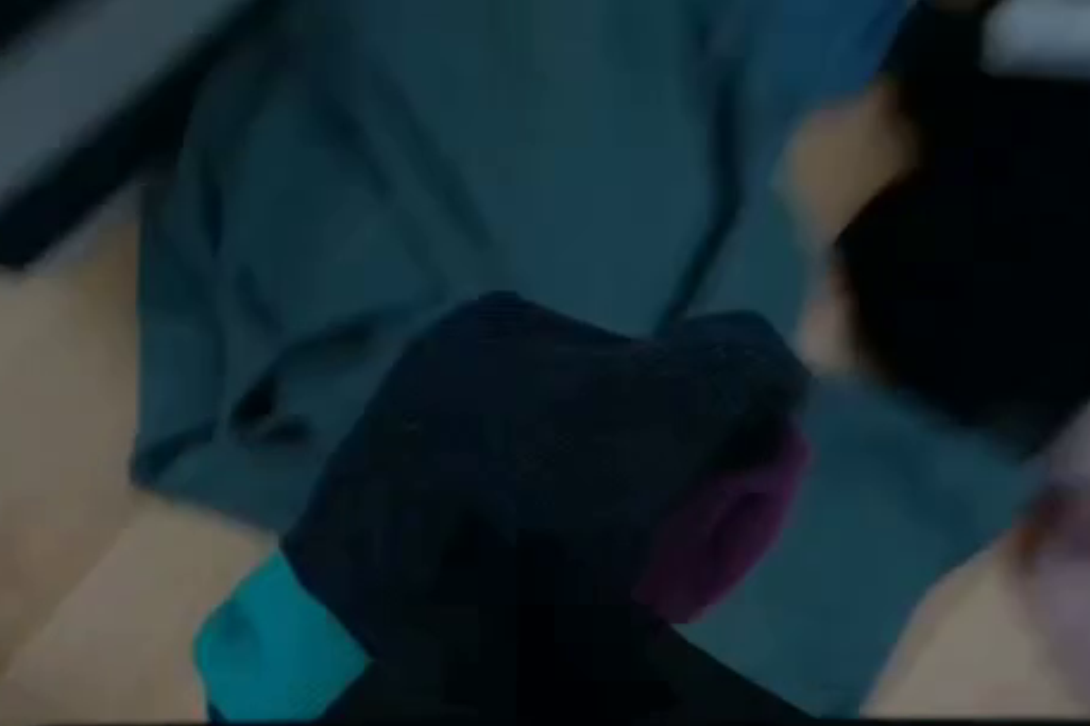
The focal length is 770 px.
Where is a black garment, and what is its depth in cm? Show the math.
Location: (1024, 248)
Edges: (1019, 79), (1019, 446)
Size in the image = 446 − 79 = 367 px
Physical size ≈ 15.4 cm
Distance from the camera = focal length × physical size / size in the image = 770 × 15.4 / 367 = 32.3 cm
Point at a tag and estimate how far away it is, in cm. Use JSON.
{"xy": [1055, 34], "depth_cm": 32.0}
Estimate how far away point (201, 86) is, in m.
0.266
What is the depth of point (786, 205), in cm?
27.8
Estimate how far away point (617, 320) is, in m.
0.256
